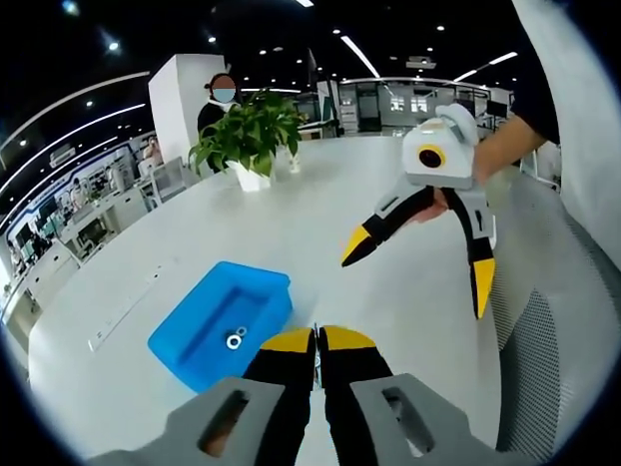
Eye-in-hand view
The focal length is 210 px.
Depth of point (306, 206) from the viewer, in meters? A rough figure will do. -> 0.53m
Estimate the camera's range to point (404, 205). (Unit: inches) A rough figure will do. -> 9in
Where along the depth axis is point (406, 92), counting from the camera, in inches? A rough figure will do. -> 178in
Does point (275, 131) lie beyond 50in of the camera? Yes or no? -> no
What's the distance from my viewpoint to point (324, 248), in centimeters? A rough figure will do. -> 37cm
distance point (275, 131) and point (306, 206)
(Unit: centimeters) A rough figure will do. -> 26cm
